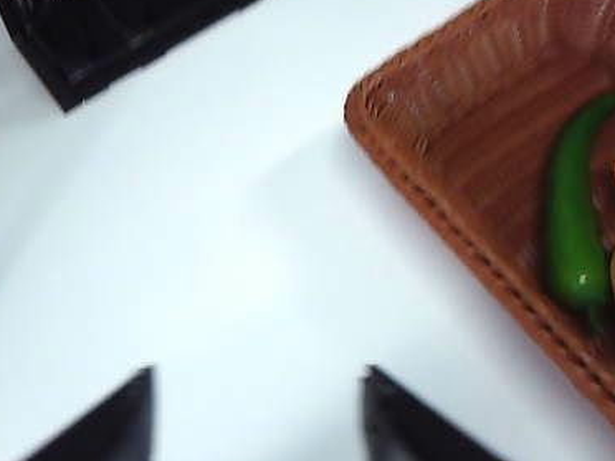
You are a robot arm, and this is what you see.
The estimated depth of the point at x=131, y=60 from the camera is six hundred three millimetres.
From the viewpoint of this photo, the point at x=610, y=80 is five hundred one millimetres away.
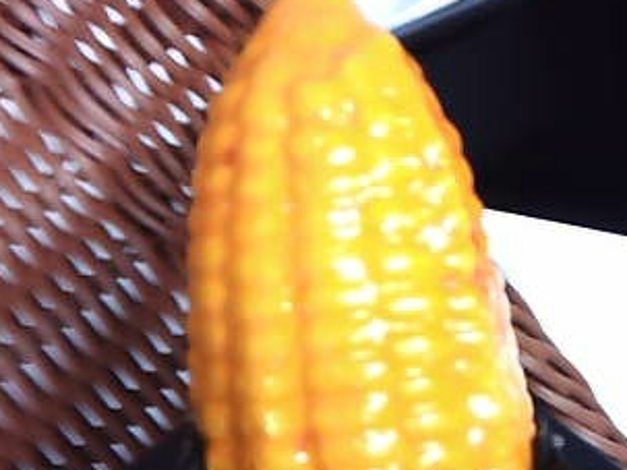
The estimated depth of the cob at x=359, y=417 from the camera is one hundred fourteen millimetres.
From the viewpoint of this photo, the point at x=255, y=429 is one hundred sixteen millimetres away.
